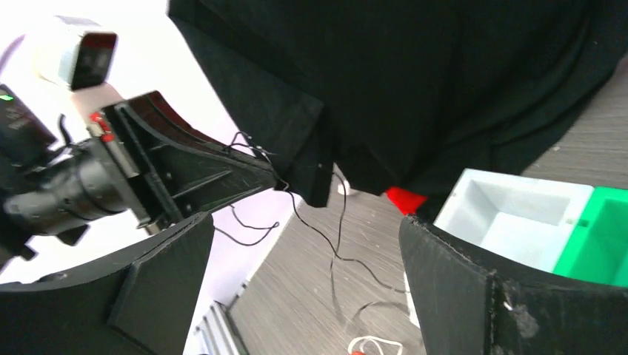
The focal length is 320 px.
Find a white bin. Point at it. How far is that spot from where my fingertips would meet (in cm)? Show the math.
Where the fingertips would meet: at (303, 220), depth ≈ 14.9 cm
White bin: at (511, 214), depth ≈ 37.3 cm
Ahead = object depth − fingertip depth = 37.3 − 14.9 = 22.4 cm
Right of the fingertips ≈ 24.0 cm
Down from the fingertips ≈ 2.0 cm
Straight-line distance = √(ahead² + right² + down²) = √(22.4² + 24.0² + 2.0²) = 32.9 cm
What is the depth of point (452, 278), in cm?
9.5
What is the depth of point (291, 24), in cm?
25.7
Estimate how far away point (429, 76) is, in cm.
33.7
